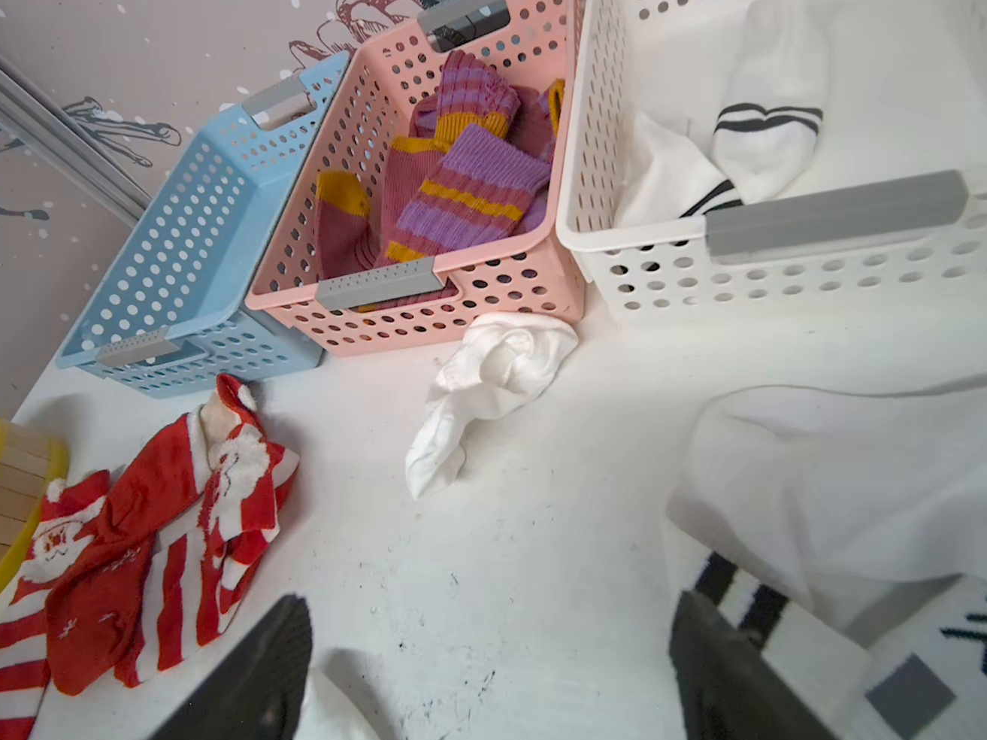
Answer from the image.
How far are the fingers' ends from the white striped socks @ [934, 480]? (in inches) Number only. 7.5
